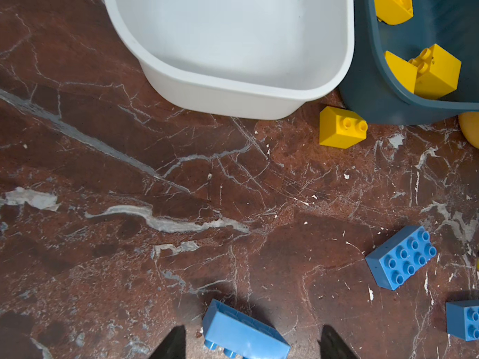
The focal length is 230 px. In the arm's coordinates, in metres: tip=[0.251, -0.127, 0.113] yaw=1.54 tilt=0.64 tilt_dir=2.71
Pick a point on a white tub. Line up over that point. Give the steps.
White tub: pixel (240, 58)
Going straight down, the gripper lands at: (214, 287)
Gap right in the picture ≈ 0.020 m
Gap up in the picture ≈ 0.192 m
Picture right, in the arm's axes = (cos(yaw), sin(yaw)) = (cos(1.54), sin(1.54)) = (0.031, 1.000)
Picture up, in the arm's axes = (-sin(yaw), cos(yaw)) = (-1.000, 0.031)
Move = gap right × picture right + gap up × picture up = 0.020 × (0.031, 1.000) + 0.192 × (-1.000, 0.031) = (-0.191, 0.026) m
Goal = tip + move = (0.251, -0.127) + (-0.191, 0.026) = (0.060, -0.101) m
Distance to move = √((-0.191)² + 0.026²) = 0.193 m
Lined up to begin with (within 0.02 m)? 0.193 ≥ 0.02, so no
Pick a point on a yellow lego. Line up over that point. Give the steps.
Yellow lego: pixel (342, 127)
Going straight down, the gripper lands at: (214, 287)
Gap right in the picture ≈ 0.105 m
Gap up in the picture ≈ 0.127 m
Picture right, in the arm's axes = (cos(yaw), sin(yaw)) = (cos(1.54), sin(1.54)) = (0.031, 1.000)
Picture up, in the arm's axes = (-sin(yaw), cos(yaw)) = (-1.000, 0.031)
Move = gap right × picture right + gap up × picture up = 0.105 × (0.031, 1.000) + 0.127 × (-1.000, 0.031) = (-0.124, 0.109) m
Goal = tip + move = (0.251, -0.127) + (-0.124, 0.109) = (0.127, -0.018) m
Distance to move = √((-0.124)² + 0.109²) = 0.165 m
Lined up to begin with (within 0.02 m)? 0.165 ≥ 0.02, so no
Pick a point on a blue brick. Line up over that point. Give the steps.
Blue brick: pixel (405, 253)
Going straight down, the gripper lands at: (214, 287)
Gap right in the picture ≈ 0.178 m
Gap up in the picture ≈ 0.023 m
Picture right, in the arm's axes = (cos(yaw), sin(yaw)) = (cos(1.54), sin(1.54)) = (0.031, 1.000)
Picture up, in the arm's axes = (-sin(yaw), cos(yaw)) = (-1.000, 0.031)
Move = gap right × picture right + gap up × picture up = 0.178 × (0.031, 1.000) + 0.023 × (-1.000, 0.031) = (-0.017, 0.179) m
Goal = tip + move = (0.251, -0.127) + (-0.017, 0.179) = (0.234, 0.052) m
Distance to move = √((-0.017)² + 0.179²) = 0.180 m
Lined up to begin with (within 0.02 m)? 0.180 ≥ 0.02, so no
